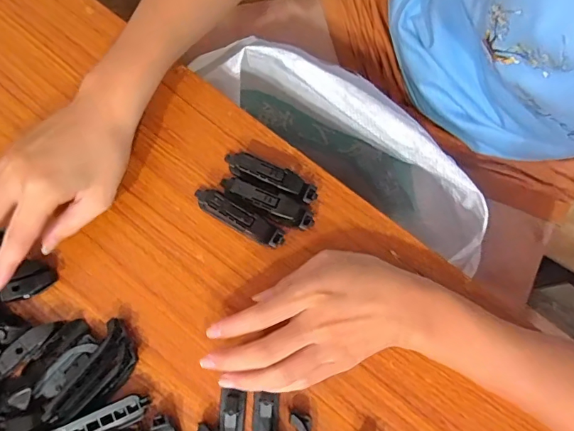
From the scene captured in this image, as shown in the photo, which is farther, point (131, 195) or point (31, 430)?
point (131, 195)

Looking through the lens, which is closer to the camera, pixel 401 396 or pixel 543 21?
pixel 543 21

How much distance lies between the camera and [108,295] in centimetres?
31.5

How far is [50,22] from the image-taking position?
13.95 inches

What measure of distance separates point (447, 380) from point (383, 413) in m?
0.052

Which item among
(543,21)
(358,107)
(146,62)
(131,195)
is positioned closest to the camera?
(543,21)

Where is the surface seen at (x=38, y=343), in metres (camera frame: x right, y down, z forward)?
(-0.174, 0.089, 0.289)

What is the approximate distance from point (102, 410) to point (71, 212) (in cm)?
13.8

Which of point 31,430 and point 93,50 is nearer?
point 31,430

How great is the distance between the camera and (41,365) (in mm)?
295

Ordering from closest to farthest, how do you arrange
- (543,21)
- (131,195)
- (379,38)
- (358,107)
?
(543,21) < (131,195) < (358,107) < (379,38)

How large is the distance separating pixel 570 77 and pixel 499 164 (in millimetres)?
246

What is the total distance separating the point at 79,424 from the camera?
0.919 feet

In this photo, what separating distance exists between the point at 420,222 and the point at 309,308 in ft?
0.791

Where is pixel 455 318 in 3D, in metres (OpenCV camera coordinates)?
(0.111, 0.069, 0.292)

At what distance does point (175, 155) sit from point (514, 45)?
0.837 feet

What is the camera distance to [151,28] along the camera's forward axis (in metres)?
0.300

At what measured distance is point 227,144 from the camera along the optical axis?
341 mm

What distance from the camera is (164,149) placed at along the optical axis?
1.111 feet

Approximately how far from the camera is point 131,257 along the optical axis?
0.322 m

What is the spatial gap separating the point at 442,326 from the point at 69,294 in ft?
0.876

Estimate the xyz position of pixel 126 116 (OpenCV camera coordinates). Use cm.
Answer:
(-11.2, -6.9, 29.2)

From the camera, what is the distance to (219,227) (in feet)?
1.084
